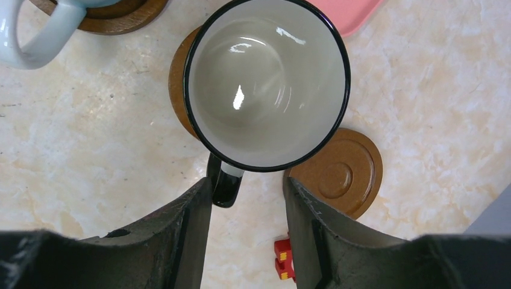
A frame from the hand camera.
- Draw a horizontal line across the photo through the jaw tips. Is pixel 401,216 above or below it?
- Below.
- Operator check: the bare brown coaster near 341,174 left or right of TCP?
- Right.
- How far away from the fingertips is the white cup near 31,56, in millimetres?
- 132 mm.
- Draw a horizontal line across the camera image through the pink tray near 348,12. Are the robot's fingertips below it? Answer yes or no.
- Yes.
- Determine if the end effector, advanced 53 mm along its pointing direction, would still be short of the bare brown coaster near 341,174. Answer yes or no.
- Yes.
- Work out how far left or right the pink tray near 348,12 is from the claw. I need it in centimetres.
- Right: 8.8 cm.
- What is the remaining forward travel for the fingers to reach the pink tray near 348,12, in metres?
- 0.163 m.
